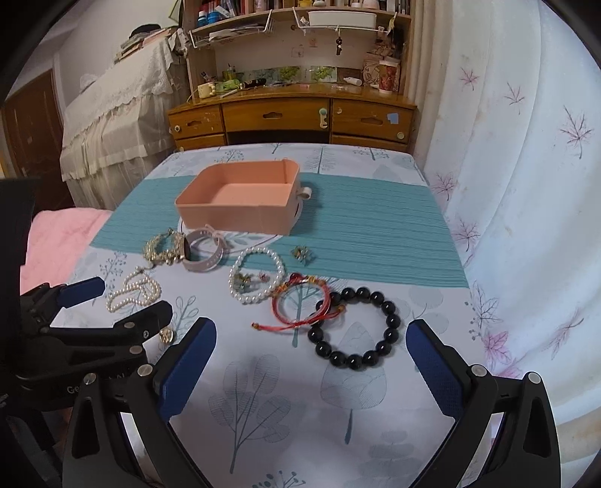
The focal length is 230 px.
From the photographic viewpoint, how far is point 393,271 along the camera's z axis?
0.869 feet

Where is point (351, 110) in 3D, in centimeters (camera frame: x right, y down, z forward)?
(16.7, -59.7, 78.2)

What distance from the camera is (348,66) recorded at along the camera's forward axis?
39.41 inches

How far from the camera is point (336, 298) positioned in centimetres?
23.1

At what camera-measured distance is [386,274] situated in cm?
26.1

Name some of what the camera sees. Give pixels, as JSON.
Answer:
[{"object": "black bead bracelet", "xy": [357, 327]}]

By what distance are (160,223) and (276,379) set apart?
1.061ft

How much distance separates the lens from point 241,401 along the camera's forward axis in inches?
6.73

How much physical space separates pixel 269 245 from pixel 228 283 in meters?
0.07

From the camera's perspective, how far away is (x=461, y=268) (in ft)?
0.87

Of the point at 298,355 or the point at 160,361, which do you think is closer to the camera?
the point at 160,361

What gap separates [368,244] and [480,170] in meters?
0.34

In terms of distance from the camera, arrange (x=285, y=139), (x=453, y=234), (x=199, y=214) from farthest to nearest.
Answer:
(x=285, y=139)
(x=453, y=234)
(x=199, y=214)

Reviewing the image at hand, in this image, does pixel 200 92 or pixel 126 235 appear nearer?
pixel 126 235

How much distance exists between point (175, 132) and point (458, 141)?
1.25 meters

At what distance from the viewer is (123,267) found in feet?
0.89

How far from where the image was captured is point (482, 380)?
0.181ft

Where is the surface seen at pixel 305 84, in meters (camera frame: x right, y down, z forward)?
(-0.027, -0.948, 0.989)
